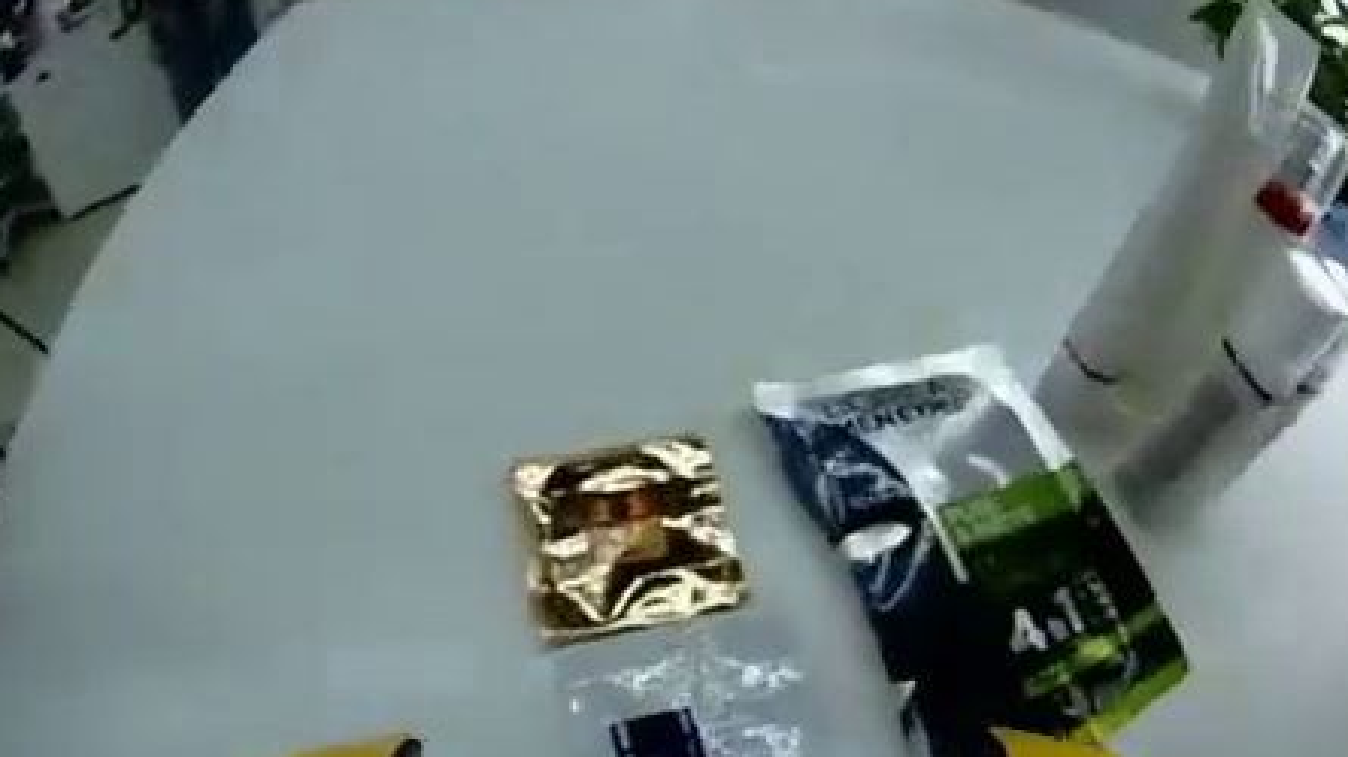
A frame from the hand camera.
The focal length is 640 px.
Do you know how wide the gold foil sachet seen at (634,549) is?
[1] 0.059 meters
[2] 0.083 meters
1
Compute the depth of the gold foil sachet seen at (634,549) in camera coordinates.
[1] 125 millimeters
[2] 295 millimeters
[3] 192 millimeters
3
